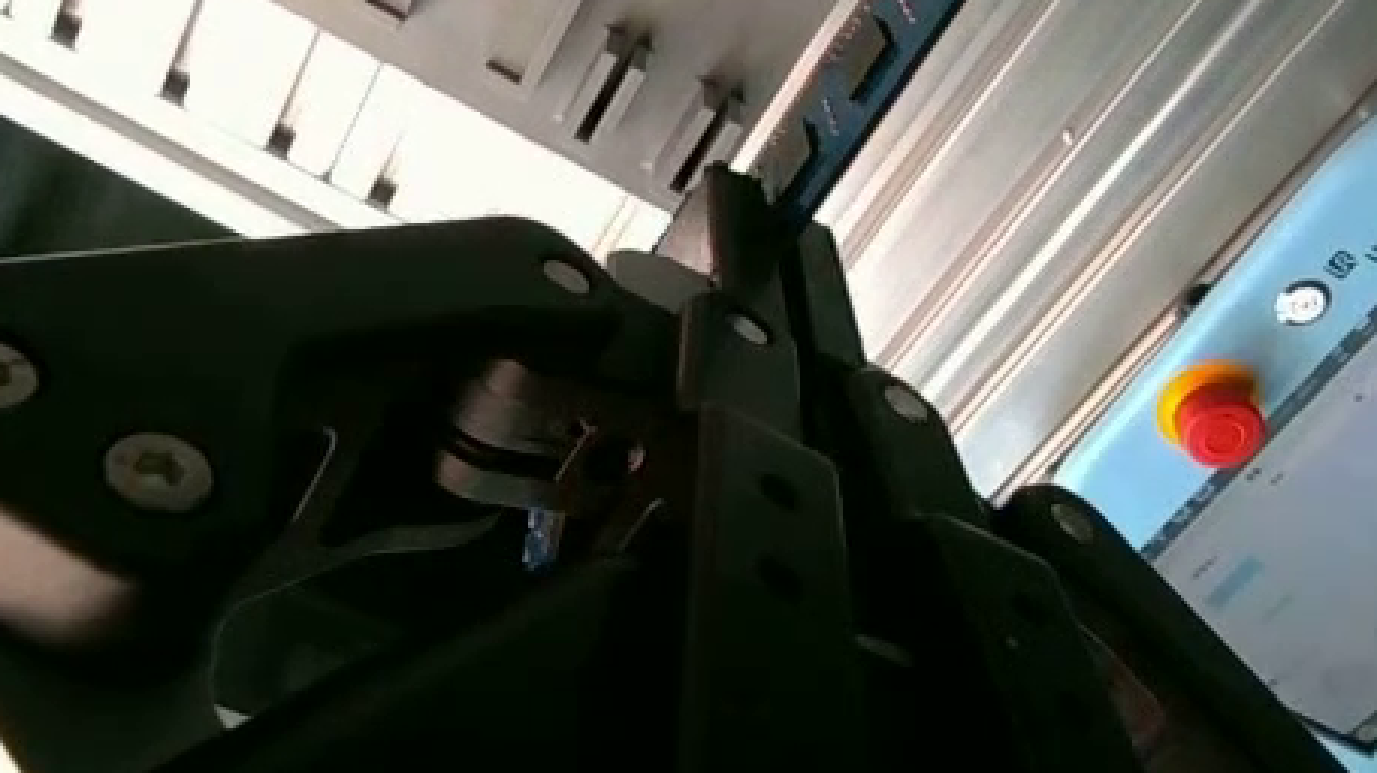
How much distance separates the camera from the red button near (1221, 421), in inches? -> I'd say 16.2 in.
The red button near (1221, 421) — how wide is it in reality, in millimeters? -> The red button near (1221, 421): about 28 mm.
